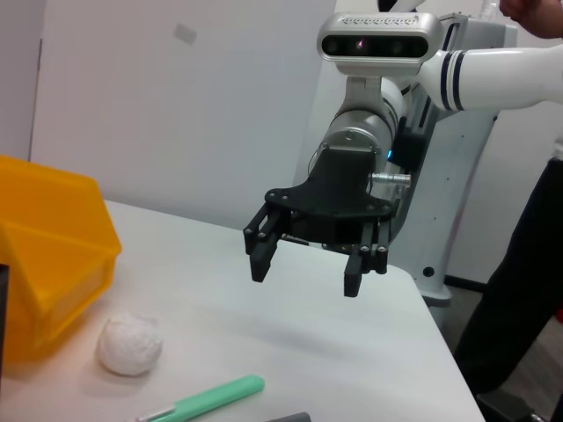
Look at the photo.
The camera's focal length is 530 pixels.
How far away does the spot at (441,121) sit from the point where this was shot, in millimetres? 1987 millimetres
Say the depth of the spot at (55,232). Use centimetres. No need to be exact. 50 centimetres
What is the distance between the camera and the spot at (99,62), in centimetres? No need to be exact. 77 centimetres
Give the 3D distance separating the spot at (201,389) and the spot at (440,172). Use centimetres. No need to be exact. 177 centimetres
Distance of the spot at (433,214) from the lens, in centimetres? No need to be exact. 208 centimetres
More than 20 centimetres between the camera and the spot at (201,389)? yep
